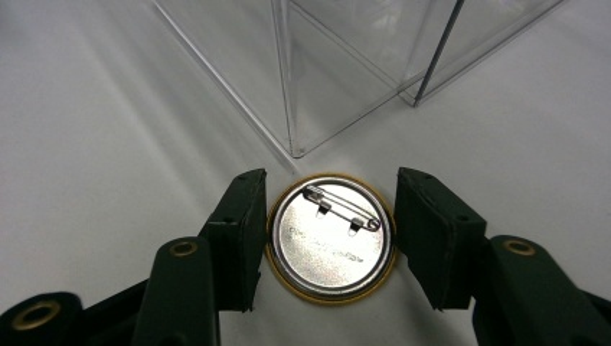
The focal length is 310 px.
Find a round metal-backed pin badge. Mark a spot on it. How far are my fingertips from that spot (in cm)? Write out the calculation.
Where the fingertips would meet: pixel (329, 191), depth ~ 11.2 cm
Round metal-backed pin badge: pixel (329, 221), depth ~ 9.3 cm
Forward = object depth - fingertip depth = 9.3 - 11.2 = -1.9 cm
Right of the fingertips ~ -0.2 cm
Down from the fingertips ~ 0.8 cm
Total distance = sqrt(forward**2 + right**2 + down**2) = sqrt((-1.9)**2 + (-0.2)**2 + 0.8**2) = 2.1 cm
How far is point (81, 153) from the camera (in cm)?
12.9
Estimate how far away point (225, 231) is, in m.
0.067
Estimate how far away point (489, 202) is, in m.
0.113
